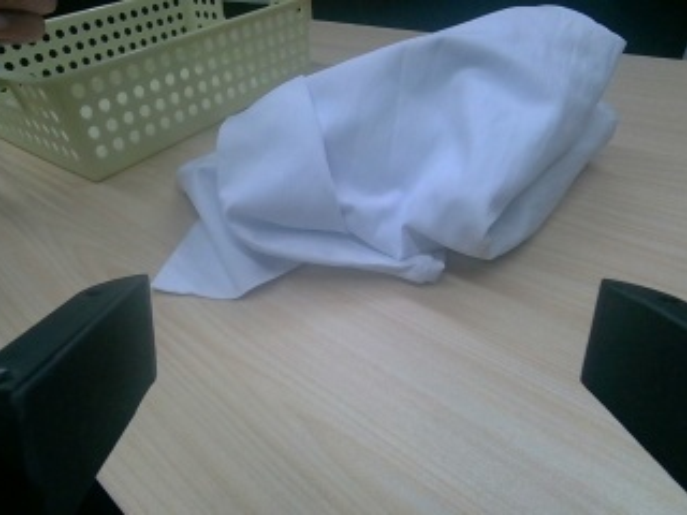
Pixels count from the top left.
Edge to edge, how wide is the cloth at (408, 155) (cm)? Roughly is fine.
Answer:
roughly 12 cm
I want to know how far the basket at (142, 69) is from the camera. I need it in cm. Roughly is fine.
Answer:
roughly 35 cm
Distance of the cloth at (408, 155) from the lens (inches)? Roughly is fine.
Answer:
roughly 10 in
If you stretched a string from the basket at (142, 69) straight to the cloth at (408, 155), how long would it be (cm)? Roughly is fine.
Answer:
roughly 23 cm
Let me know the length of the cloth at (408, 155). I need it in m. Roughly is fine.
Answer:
roughly 0.25 m
